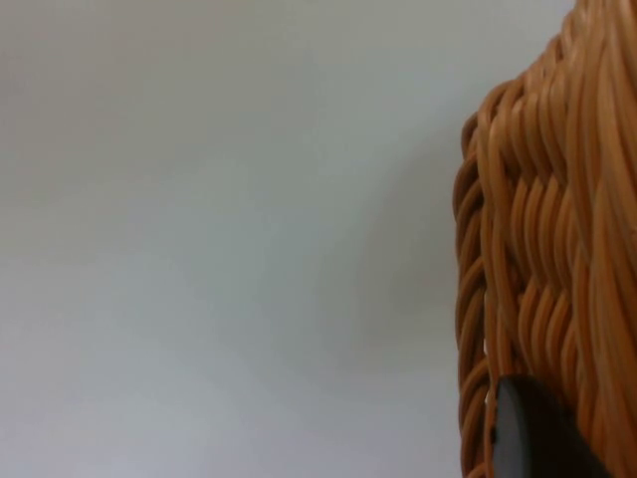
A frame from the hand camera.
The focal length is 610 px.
What's farther from the viewpoint: pixel column 63, row 140 or pixel column 375, row 431?
A. pixel column 63, row 140
B. pixel column 375, row 431
Answer: B
Depth of pixel column 102, row 425 from the viewer?
A. 22 centimetres
B. 38 centimetres
Answer: A
In this photo, does pixel column 459, row 29 lie less than 15 centimetres from the point the shot was taken from?
A. Yes
B. No
Answer: B
Depth to pixel column 67, row 414, please.
A. 38 centimetres
B. 68 centimetres
C. 22 centimetres
Answer: C
